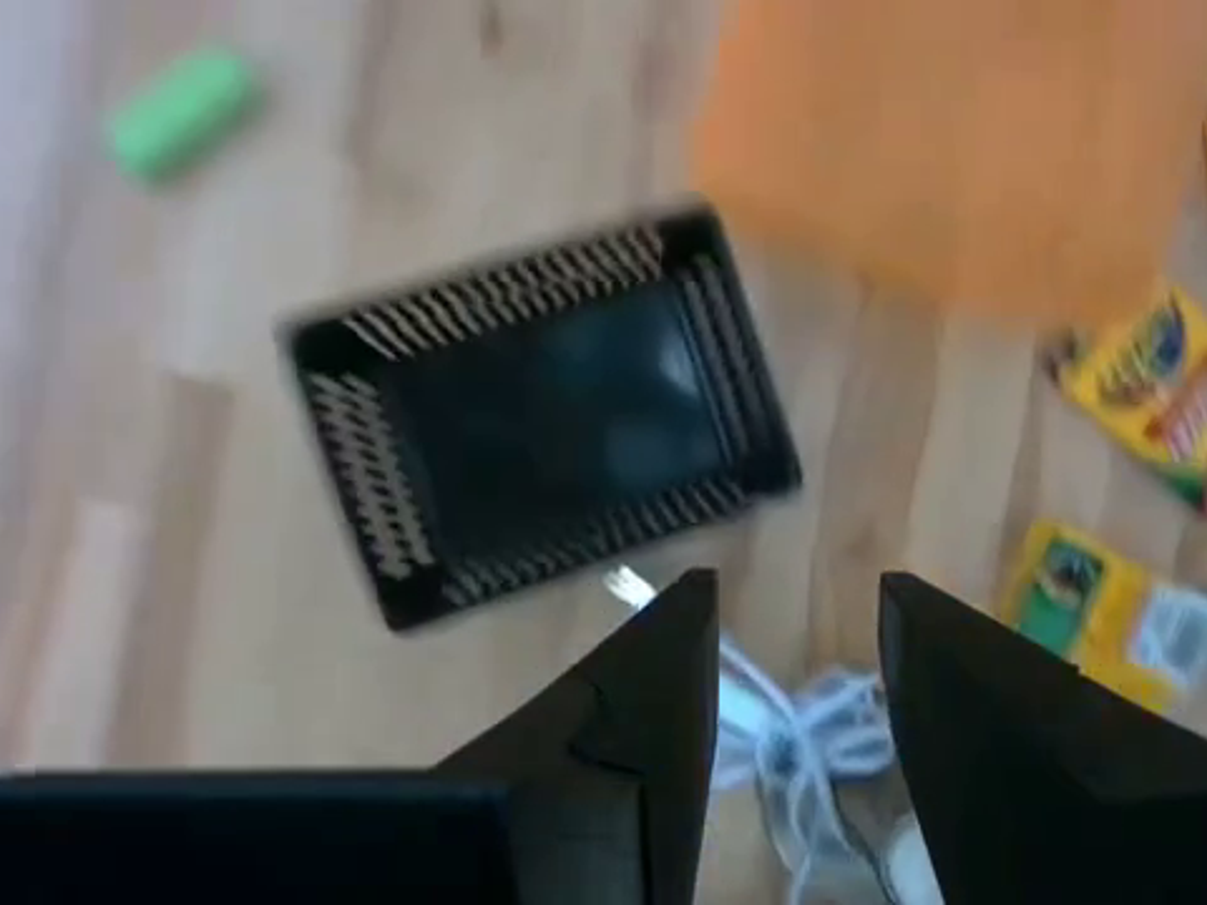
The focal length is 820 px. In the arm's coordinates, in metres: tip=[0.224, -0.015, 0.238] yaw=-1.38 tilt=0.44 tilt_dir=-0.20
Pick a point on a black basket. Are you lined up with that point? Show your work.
Black basket: at (544, 416)
Spot straight below the gripper: (655, 539)
Error right in the picture ≈ -0.045 m
Error up in the picture ≈ 0.050 m
Picture right, in the arm's axes = (cos(yaw), sin(yaw)) = (cos(-1.38), sin(-1.38)) = (0.190, -0.982)
Picture up, in the arm's axes = (-sin(yaw), cos(yaw)) = (0.982, 0.190)
Move = error right · picture right + error up · picture up = -0.045 · (0.190, -0.982) + 0.050 · (0.982, 0.190) = (0.041, 0.054) m
Goal = tip + move = (0.224, -0.015) + (0.041, 0.054) = (0.265, 0.039) m
Length of the move = √(0.041² + 0.054²) = 0.068 m
Lined up (within 0.02 m)? 0.068 ≥ 0.02, so no
